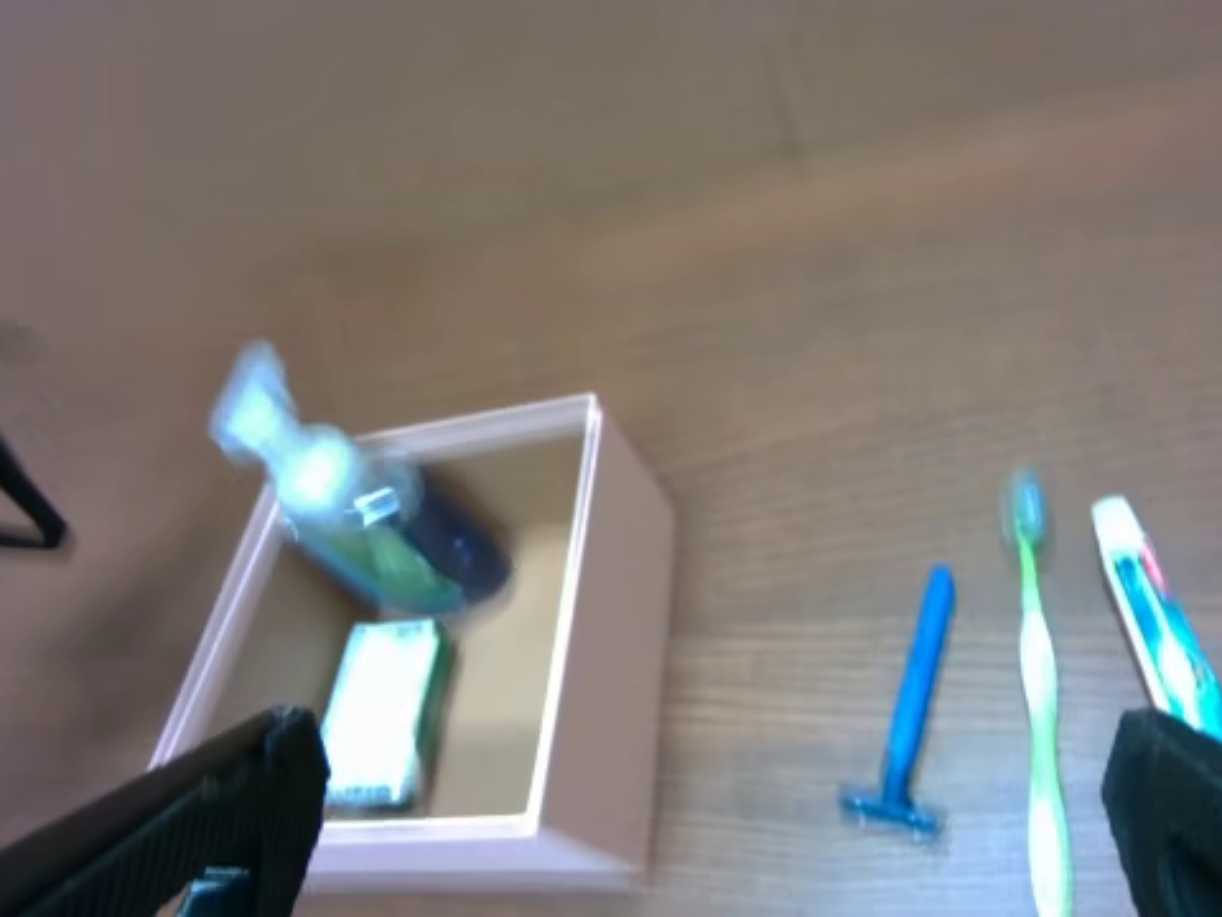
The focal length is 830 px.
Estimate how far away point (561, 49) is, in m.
0.557
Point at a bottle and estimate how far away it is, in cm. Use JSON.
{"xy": [372, 523], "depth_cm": 39.6}
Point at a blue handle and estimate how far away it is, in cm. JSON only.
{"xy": [922, 671], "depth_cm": 35.5}
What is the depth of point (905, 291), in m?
0.510
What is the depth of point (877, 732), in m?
0.359
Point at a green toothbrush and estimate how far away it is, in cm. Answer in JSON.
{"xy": [1024, 497], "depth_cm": 37.9}
